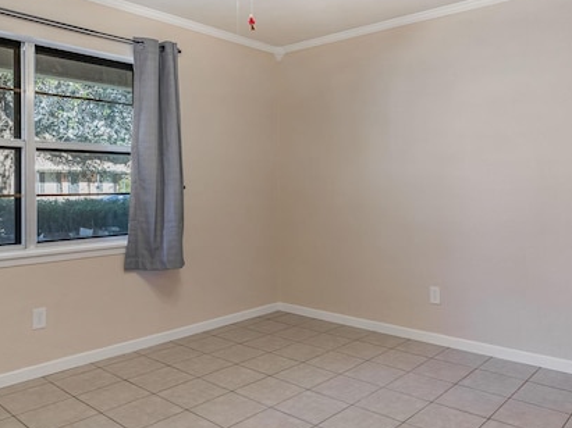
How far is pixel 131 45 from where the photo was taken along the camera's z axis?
11.5 feet

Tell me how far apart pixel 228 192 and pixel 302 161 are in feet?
2.40

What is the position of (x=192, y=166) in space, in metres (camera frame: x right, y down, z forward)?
(-0.73, -0.38, 3.98)

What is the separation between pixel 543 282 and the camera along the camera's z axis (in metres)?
3.20

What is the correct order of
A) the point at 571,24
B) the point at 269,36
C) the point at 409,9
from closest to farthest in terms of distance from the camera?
the point at 571,24, the point at 409,9, the point at 269,36

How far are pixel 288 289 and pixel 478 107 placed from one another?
2.33 meters

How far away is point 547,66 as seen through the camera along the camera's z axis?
10.1ft

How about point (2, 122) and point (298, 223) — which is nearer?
point (2, 122)

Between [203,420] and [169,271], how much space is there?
1453 mm

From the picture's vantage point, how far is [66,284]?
3306mm

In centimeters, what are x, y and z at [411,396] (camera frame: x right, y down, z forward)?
(71, 102, 286)

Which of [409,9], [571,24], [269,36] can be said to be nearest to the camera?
[571,24]

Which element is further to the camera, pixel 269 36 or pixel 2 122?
pixel 269 36

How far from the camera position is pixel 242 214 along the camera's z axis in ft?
14.5

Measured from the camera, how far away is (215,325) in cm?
419

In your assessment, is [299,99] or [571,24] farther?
[299,99]

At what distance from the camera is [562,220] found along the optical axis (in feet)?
10.2

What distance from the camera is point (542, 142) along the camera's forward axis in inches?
124

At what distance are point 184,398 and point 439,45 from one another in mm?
2899

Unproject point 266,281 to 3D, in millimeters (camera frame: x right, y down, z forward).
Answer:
(-175, 613, 4647)

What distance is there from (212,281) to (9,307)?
1.51 meters

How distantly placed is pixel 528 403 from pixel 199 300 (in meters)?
2.43

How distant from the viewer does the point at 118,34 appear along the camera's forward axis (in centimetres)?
348
